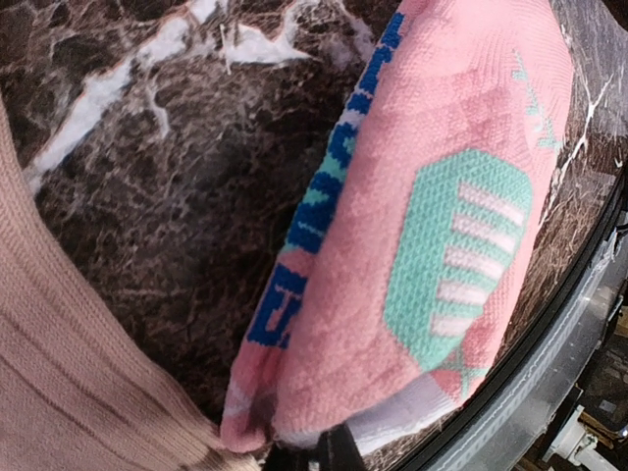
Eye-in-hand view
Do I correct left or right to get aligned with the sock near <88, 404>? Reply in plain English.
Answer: From the hand's current position, the sock near <88, 404> is to the left.
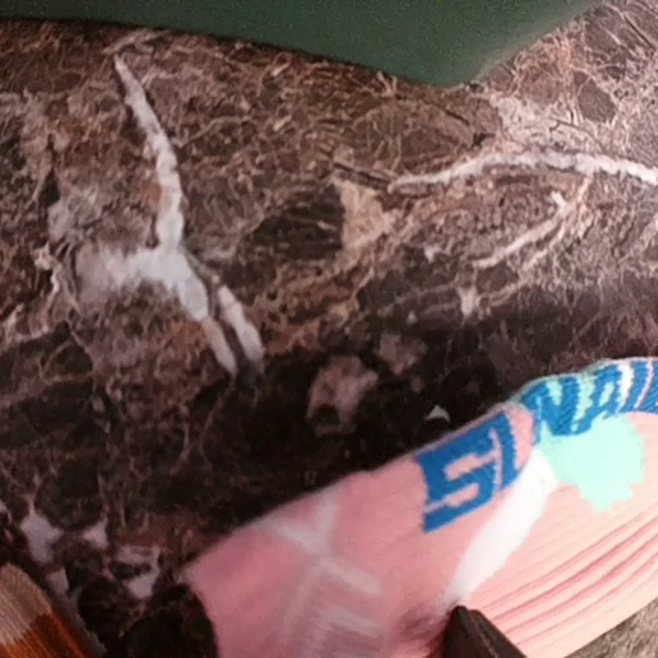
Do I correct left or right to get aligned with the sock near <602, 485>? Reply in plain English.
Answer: From the hand's current position, the sock near <602, 485> is to the right.
